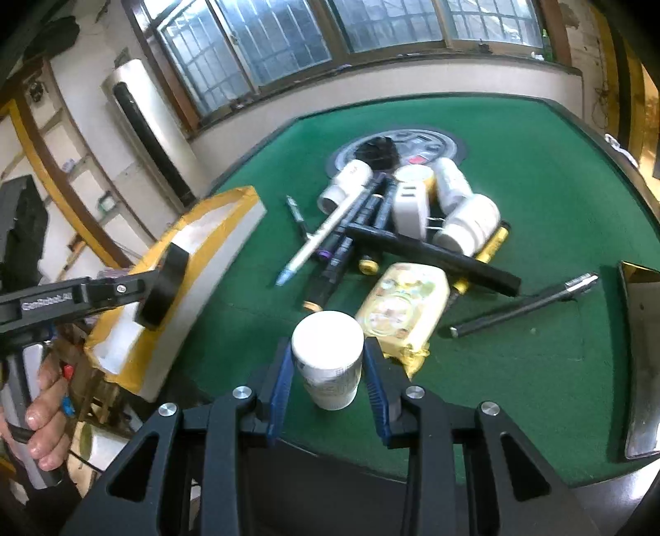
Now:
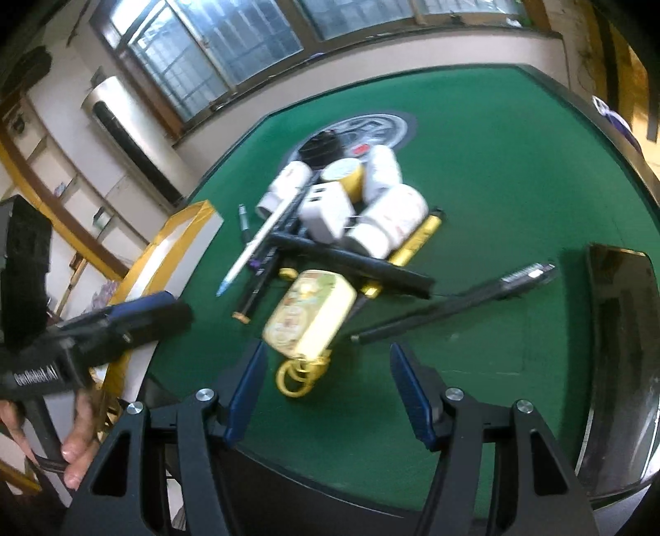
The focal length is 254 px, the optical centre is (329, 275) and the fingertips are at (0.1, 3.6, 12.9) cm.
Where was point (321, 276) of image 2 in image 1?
[417, 269]
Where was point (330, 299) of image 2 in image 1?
[434, 291]
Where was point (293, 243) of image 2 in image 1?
[377, 236]
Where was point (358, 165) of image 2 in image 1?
[431, 172]
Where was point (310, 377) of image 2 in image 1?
[411, 369]
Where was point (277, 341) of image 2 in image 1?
[377, 331]
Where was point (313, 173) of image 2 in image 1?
[375, 175]
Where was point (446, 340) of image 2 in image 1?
[527, 332]
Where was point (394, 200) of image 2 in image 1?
[479, 207]
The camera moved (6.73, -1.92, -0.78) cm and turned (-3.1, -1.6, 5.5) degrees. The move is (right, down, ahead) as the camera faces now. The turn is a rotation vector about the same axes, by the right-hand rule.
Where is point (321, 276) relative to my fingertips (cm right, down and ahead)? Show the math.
Same point in image 1: (417, 269)
Lens distortion: small
Without the rotation = (417, 269) rotated by (3.1, 1.6, -5.5) degrees = (424, 246)
Shift in x = 424 − 321 = 103 px
Pixels from centre = 424 − 329 = 95 px
Depth = (focal length × move right − pixels from centre × move ahead) ÷ shift = (254 × 6.73 − 95 × (-0.78)) ÷ 103 = (1709.42 − (-74.1)) ÷ 103 = 1783.52 ÷ 103 = 17.3 cm
Right of the camera = (x − centre x) × depth ÷ focal length = (321 − 329) × 17.3 ÷ 254 = -0.5 cm
Down from the camera = (y − centre y) × depth ÷ focal length = (276 − 275) × 17.3 ÷ 254 = 0.1 cm
Offset = (right, down, depth) − fingertips = (-0.5, 0.1, 17.3) − (0.1, 3.6, 12.9) = (-0.6, -3.5, 4.4) cm
Would the fingertips close on that exact spot? no
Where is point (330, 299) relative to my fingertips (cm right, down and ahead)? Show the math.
Same point in image 1: (434, 291)
Lens distortion: small
Without the rotation = (434, 291) rotated by (3.1, 1.6, -5.5) degrees = (443, 267)
Shift in x = 443 − 330 = 113 px
Pixels from centre = 443 − 329 = 114 px
Depth = (focal length × move right − pixels from centre × move ahead) ÷ shift = (254 × 6.73 − 114 × (-0.78)) ÷ 113 = (1709.42 − (-88.92)) ÷ 113 = 1798.34 ÷ 113 = 15.9 cm
Right of the camera = (x − centre x) × depth ÷ focal length = (330 − 329) × 15.9 ÷ 254 = 0.1 cm
Down from the camera = (y − centre y) × depth ÷ focal length = (299 − 275) × 15.9 ÷ 254 = 1.5 cm
Offset = (right, down, depth) − fingertips = (0.1, 1.5, 15.9) − (0.1, 3.6, 12.9) = (0.0, -2.1, 3.0) cm
Would the fingertips close on that exact spot? no
